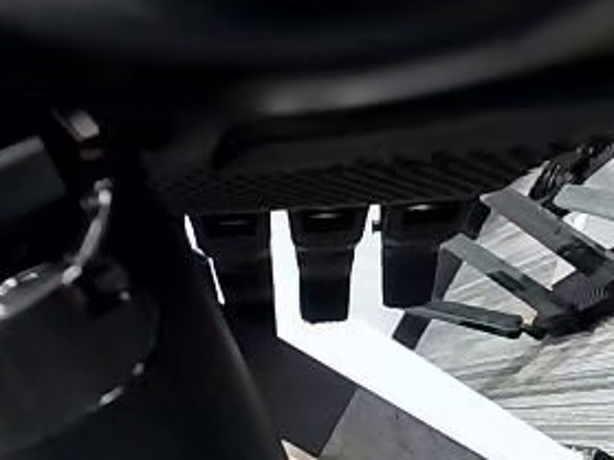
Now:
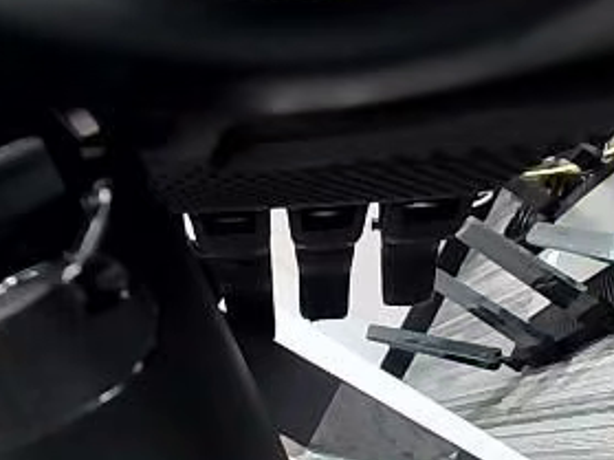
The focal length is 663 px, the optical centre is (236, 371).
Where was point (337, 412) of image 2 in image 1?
[353, 421]
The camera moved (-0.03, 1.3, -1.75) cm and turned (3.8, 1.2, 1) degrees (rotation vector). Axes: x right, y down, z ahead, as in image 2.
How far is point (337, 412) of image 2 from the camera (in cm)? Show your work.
In image 1: (353, 421)
Lens distortion: small
Corrected for the turn = (353, 421) rotated by (-3.8, -1.2, -1) degrees = (341, 463)
Shift in y = 463 - 412 = 51 px
Pixels from centre = 463 - 371 = 92 px
Depth = (focal length × move down - pixels from centre × move ahead) / shift = (663 × 1.3 - 92 × (-1.75)) / 51 = (861.9 - (-161)) / 51 = 1022.9 / 51 = 20.1 cm
